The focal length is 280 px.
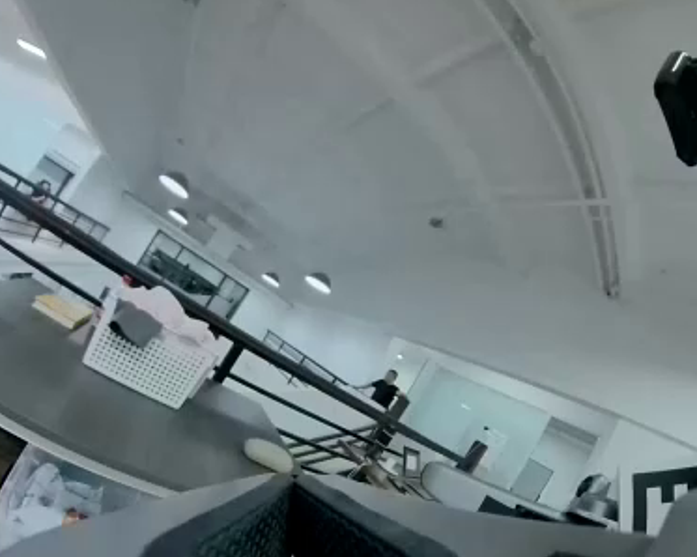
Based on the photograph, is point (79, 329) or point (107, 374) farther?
point (79, 329)

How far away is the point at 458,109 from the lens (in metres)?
2.578

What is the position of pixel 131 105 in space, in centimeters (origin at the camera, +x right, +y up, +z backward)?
(-284.4, 262.5, -309.3)

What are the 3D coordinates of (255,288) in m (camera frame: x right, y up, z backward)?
(-2.437, -0.224, -7.200)

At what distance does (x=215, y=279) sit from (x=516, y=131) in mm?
6690

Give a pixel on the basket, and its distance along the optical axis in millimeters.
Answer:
(144, 361), 602 millimeters

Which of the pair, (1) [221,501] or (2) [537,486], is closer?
(1) [221,501]

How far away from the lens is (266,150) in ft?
13.578

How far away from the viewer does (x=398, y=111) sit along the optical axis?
9.435 feet

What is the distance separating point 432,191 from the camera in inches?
138.30

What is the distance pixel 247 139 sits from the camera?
159.08 inches

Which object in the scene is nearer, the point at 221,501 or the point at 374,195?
the point at 221,501

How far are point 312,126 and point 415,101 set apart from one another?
1.389 m

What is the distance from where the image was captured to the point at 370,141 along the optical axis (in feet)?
11.138

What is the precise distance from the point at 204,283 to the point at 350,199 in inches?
177.50

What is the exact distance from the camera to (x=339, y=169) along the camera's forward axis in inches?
155.47

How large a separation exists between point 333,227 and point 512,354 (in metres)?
3.346

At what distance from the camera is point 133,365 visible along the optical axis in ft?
1.918
